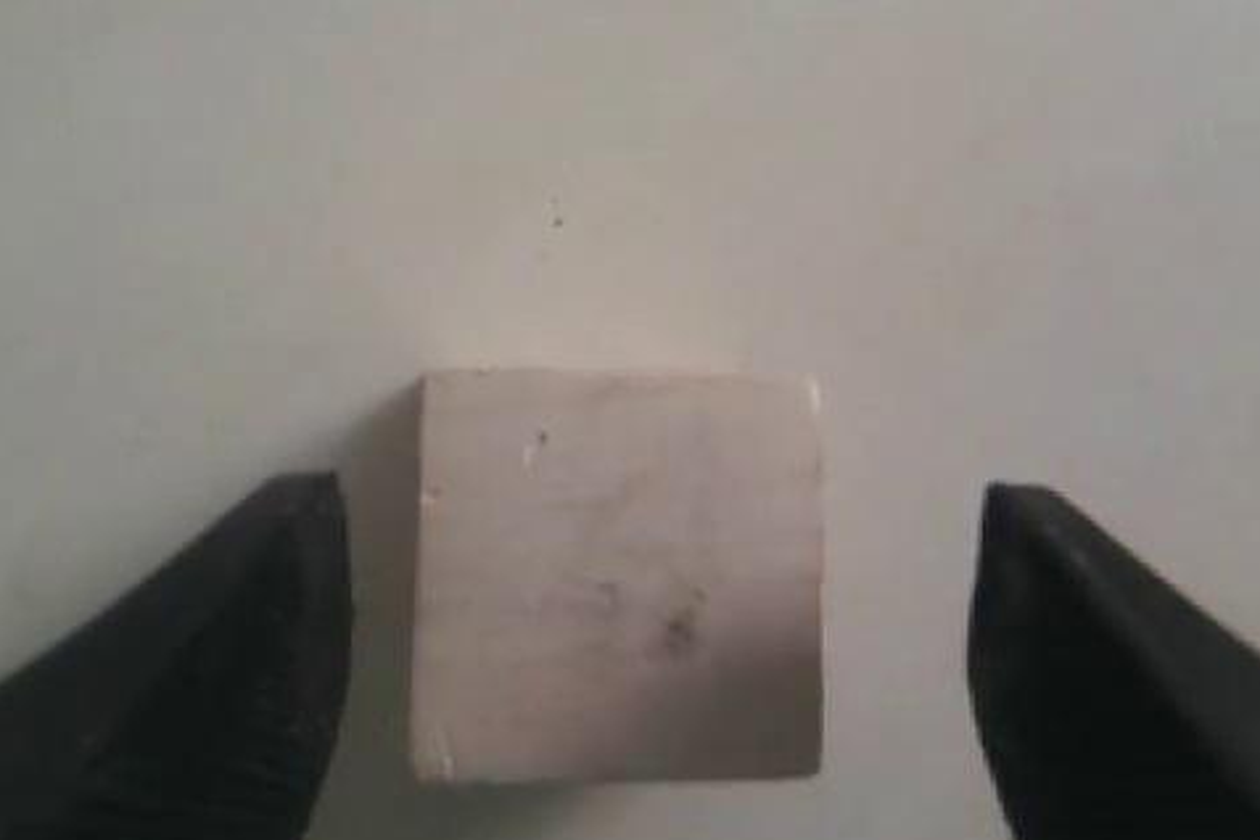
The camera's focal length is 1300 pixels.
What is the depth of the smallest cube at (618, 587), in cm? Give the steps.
Physical size ~ 3.7 cm
Edges: (618, 373), (618, 780)
Apparent size = 780 - 373 = 407 px
Distance from the camera = focal length * physical size / apparent size = 1300 * 3.7 / 407 = 11.8 cm
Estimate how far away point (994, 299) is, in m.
0.180
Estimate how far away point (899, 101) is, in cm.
18.1
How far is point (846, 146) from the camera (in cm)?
17.9
